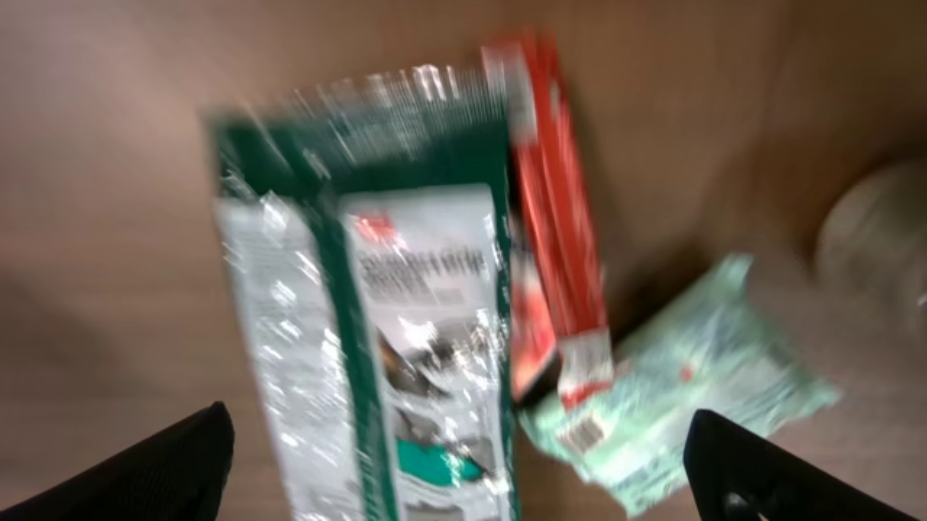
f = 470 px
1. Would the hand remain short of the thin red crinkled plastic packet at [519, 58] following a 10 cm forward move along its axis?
Yes
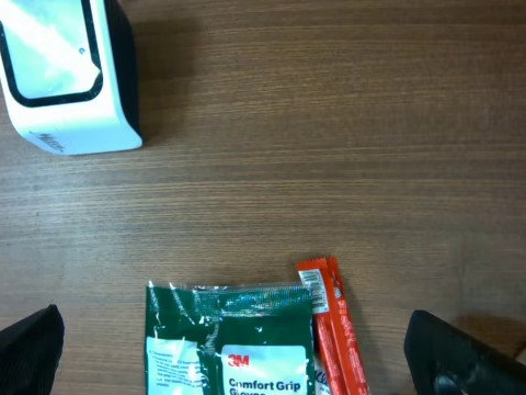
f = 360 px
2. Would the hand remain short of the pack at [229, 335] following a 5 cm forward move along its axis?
Yes
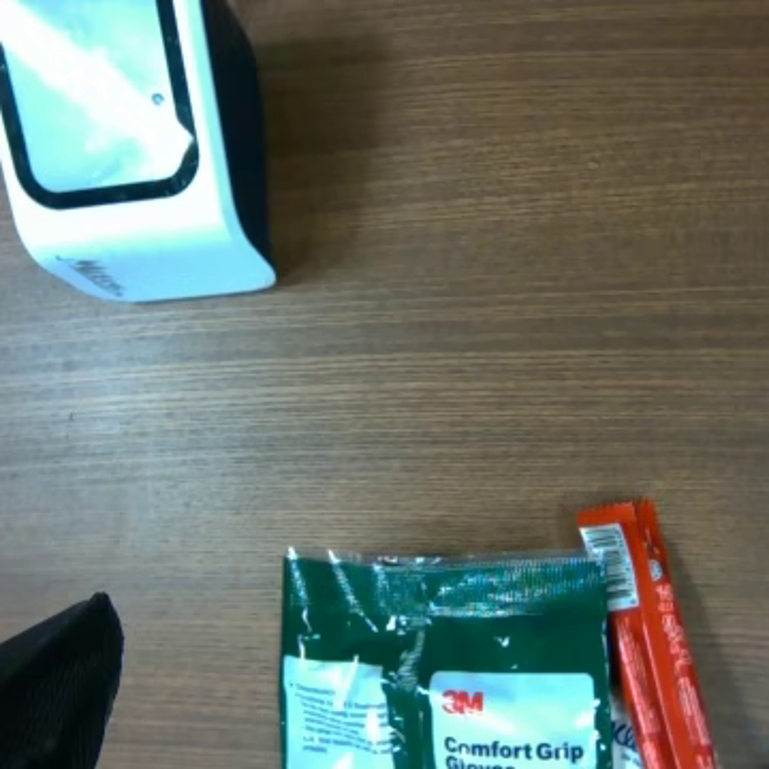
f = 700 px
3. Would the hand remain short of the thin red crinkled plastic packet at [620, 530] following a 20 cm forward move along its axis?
No
